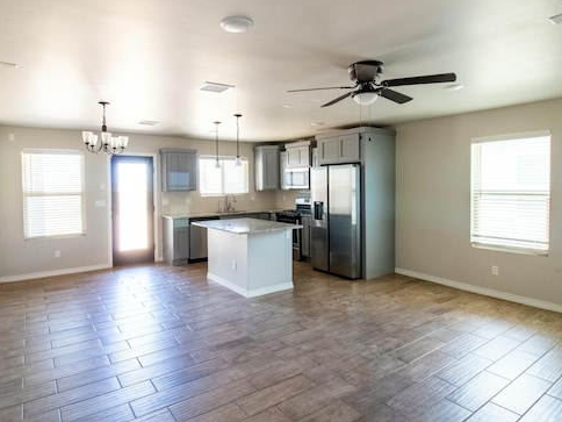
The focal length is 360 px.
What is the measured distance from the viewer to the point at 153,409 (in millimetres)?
2528

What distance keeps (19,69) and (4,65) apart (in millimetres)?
109

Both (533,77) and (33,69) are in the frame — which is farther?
(533,77)

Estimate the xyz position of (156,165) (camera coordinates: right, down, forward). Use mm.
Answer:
(-2485, -907, 7024)

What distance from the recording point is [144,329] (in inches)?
152

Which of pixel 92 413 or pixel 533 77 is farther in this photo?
pixel 533 77

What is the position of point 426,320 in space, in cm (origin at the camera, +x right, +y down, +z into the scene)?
(165, 124, 424)

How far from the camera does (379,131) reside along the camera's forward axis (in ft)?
19.3

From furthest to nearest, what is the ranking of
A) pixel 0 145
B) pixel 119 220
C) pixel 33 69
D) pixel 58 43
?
pixel 119 220, pixel 0 145, pixel 33 69, pixel 58 43

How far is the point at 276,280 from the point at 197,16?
390 centimetres

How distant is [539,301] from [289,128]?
14.4 feet

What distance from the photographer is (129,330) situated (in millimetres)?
3828

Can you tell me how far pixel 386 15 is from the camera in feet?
7.14

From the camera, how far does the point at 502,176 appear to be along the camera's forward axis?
503 cm

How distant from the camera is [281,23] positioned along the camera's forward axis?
2.24m

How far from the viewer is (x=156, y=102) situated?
4275 millimetres

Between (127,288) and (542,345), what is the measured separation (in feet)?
16.7

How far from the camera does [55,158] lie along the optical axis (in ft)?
19.7

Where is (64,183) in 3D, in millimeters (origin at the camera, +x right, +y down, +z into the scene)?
(-3790, -493, 6122)

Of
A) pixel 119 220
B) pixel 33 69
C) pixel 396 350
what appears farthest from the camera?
pixel 119 220

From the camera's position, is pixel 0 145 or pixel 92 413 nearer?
pixel 92 413

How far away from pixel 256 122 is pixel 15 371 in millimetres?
4269

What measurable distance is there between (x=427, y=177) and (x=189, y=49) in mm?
4392
